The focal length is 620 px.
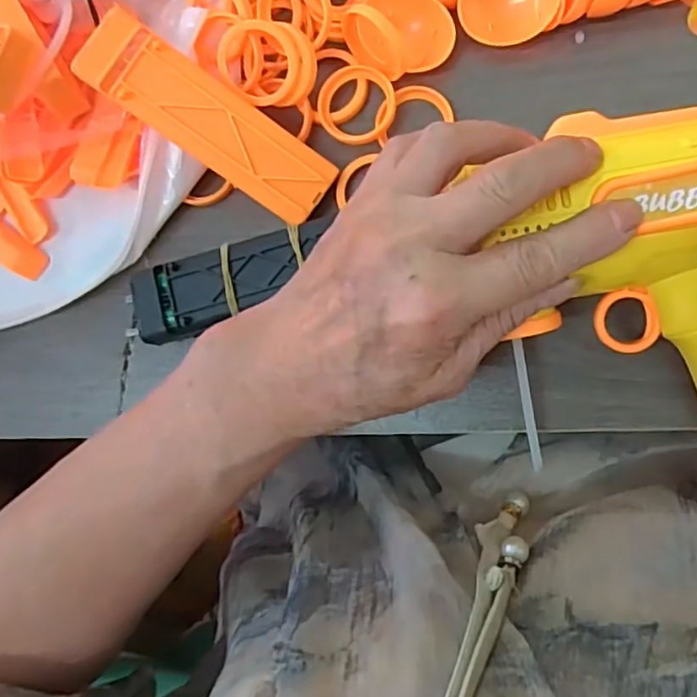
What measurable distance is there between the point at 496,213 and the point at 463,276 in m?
0.022

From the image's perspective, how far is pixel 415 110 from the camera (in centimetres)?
27.5

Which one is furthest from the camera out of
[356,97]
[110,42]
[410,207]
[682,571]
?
[356,97]

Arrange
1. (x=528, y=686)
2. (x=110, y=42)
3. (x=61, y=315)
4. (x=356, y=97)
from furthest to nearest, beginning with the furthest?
(x=61, y=315) > (x=356, y=97) > (x=110, y=42) > (x=528, y=686)

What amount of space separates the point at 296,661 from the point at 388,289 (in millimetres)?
108

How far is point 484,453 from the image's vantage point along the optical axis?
0.285m

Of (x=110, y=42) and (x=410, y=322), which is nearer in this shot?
(x=410, y=322)

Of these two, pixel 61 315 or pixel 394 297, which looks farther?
pixel 61 315

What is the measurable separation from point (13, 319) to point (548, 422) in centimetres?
25.6

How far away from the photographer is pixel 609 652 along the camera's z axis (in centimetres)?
17.9

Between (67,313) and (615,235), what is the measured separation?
0.250 m

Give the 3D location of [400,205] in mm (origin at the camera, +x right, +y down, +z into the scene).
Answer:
(17, -46, 196)

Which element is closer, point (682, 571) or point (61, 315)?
point (682, 571)

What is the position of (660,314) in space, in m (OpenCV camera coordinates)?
(0.118, -0.013, 0.224)

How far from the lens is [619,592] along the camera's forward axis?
0.214 m

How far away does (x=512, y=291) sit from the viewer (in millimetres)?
188

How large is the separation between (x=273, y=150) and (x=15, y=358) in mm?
172

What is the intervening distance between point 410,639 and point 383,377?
0.246 ft

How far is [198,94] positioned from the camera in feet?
0.839

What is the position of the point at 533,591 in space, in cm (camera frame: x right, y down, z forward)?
(6.4, 8.2, 21.6)

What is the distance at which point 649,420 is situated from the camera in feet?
0.820

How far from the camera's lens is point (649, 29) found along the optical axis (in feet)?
0.822

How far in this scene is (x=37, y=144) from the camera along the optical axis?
0.968ft
